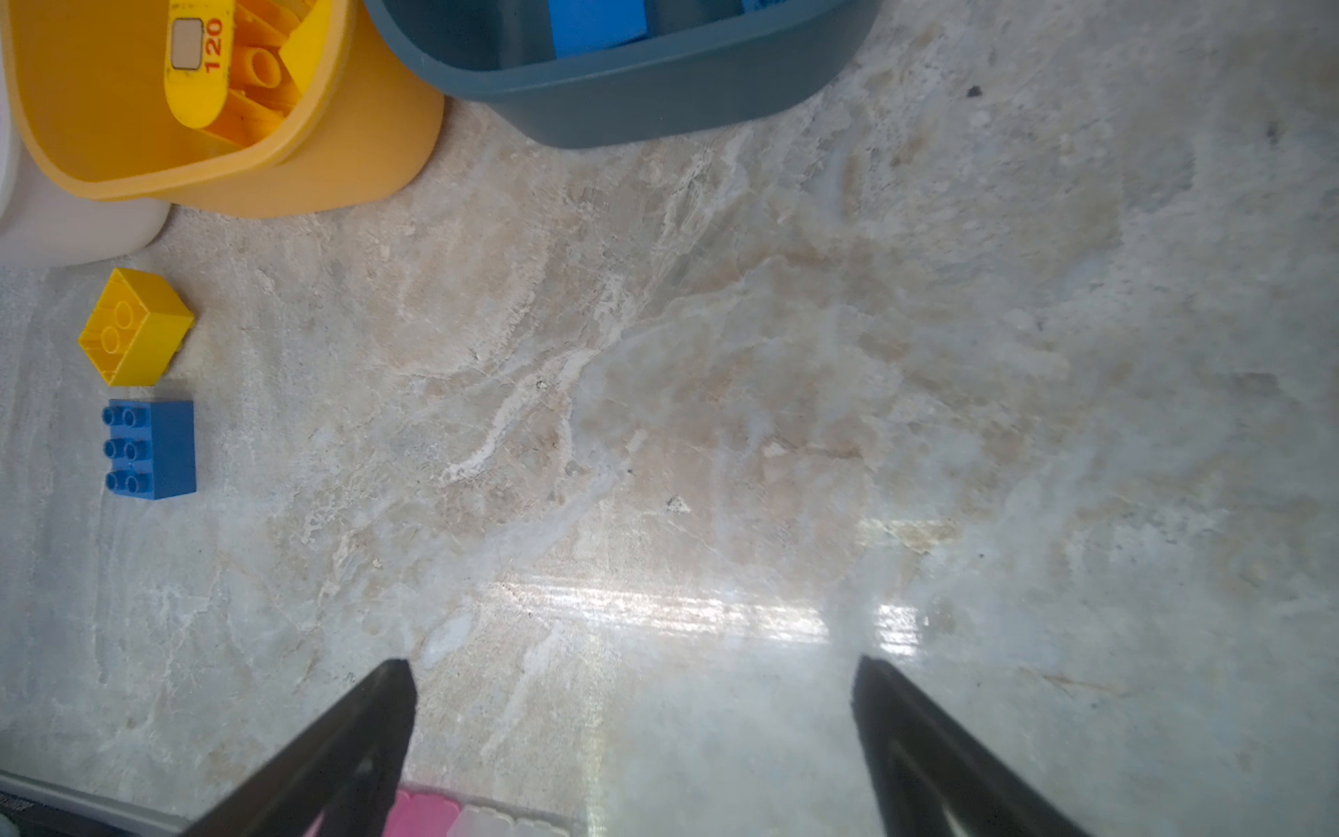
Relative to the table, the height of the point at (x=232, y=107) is 1.2 in.
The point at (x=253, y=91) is 0.9 in above the table.
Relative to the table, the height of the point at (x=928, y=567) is 0.0 in.
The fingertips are 3.8 in off the table.
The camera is 7.2 in above the table.
